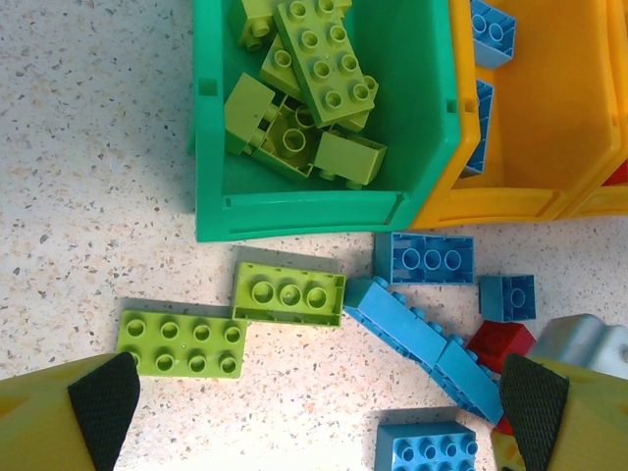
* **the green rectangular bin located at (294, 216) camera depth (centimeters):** 19
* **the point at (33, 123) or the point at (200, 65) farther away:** point at (33, 123)
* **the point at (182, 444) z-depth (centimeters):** 20
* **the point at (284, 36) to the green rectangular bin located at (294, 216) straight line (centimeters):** 9
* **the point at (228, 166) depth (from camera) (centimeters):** 22
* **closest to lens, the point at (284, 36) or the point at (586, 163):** point at (284, 36)
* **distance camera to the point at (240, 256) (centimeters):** 22
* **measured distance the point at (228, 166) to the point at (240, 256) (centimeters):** 5
